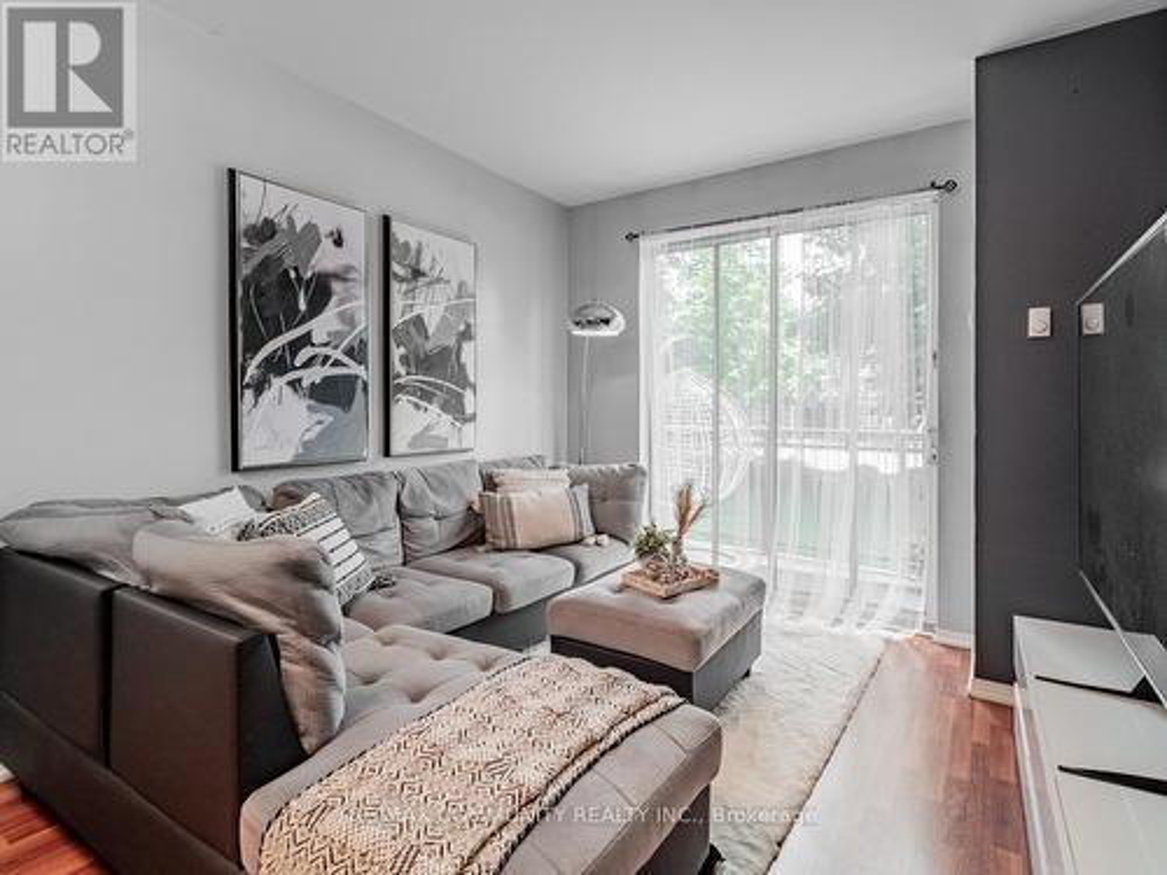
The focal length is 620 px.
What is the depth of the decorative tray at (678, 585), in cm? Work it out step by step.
Edge pixels: (621, 584), (718, 581)
Actual size ≈ 37.3 cm
Size in pixels = √((718 − 621)² + (584 − 581)²) = 97 px
Depth = focal length × actual size / size in pixels = 620 × 37.3 / 97 = 238.4 cm
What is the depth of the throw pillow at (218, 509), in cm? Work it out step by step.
Edge pixels: (194, 524), (241, 488)
Actual size ≈ 20.3 cm
Size in pixels = √((241 − 194)² + (524 − 488)²) = 59 px
Depth = focal length × actual size / size in pixels = 620 × 20.3 / 59 = 213.3 cm
